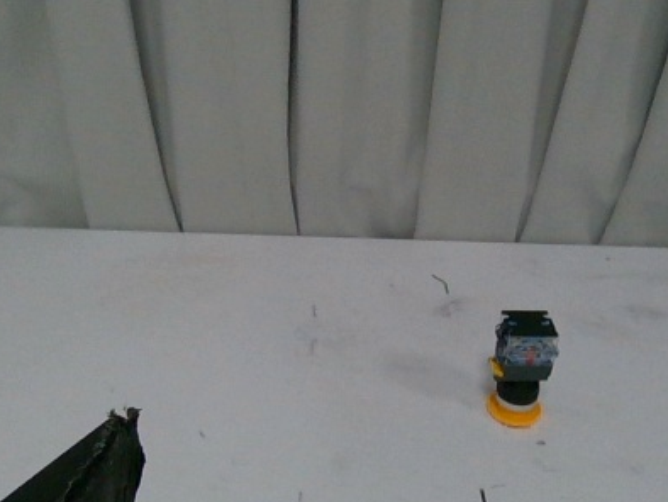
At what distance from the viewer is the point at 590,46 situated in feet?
1.85

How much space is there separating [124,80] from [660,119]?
0.48 meters

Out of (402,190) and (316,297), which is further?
(402,190)

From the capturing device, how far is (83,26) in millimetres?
577

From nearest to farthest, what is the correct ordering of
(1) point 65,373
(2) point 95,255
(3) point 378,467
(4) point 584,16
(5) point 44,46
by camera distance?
(3) point 378,467, (1) point 65,373, (4) point 584,16, (5) point 44,46, (2) point 95,255

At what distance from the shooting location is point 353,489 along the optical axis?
41.6cm

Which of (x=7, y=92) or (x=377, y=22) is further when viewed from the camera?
(x=7, y=92)

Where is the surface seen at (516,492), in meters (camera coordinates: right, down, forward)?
(0.114, 0.152, 0.416)

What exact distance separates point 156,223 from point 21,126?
156 millimetres

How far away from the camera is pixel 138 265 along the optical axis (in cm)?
65.4

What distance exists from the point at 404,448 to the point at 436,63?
325 mm

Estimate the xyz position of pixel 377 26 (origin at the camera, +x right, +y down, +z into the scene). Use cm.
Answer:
(3.6, -18.8, 57.4)

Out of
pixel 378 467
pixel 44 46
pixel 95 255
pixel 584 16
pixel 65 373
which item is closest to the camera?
pixel 378 467

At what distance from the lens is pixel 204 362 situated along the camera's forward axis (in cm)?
52.7

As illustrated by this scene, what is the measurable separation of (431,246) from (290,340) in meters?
0.21

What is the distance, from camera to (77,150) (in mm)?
649

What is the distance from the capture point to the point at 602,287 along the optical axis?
631 millimetres

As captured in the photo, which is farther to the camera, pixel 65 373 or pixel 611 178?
pixel 611 178

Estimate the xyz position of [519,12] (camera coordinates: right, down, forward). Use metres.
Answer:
(0.151, -0.193, 0.553)

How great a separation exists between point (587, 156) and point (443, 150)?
137 millimetres

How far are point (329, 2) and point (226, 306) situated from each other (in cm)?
27.1

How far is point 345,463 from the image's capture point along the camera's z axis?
17.13 inches

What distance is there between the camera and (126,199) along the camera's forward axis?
2.248 ft
